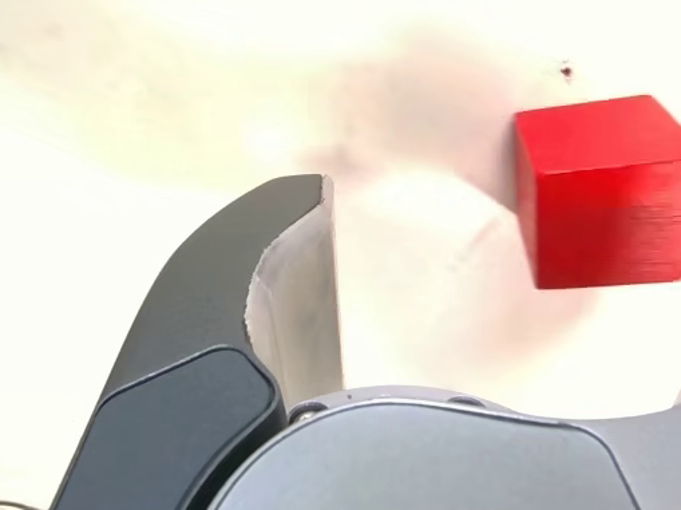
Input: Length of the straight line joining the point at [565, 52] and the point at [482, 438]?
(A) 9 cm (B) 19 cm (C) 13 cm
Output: (C) 13 cm
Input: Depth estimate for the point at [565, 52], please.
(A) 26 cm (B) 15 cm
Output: (B) 15 cm
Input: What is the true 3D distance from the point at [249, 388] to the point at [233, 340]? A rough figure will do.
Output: 1 cm.
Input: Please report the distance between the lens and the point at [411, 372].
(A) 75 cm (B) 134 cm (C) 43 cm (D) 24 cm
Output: (D) 24 cm
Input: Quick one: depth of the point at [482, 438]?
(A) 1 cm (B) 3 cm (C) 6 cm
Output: (C) 6 cm
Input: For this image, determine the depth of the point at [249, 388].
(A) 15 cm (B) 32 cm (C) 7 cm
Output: (C) 7 cm
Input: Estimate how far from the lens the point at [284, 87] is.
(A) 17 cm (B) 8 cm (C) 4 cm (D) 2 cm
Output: (A) 17 cm
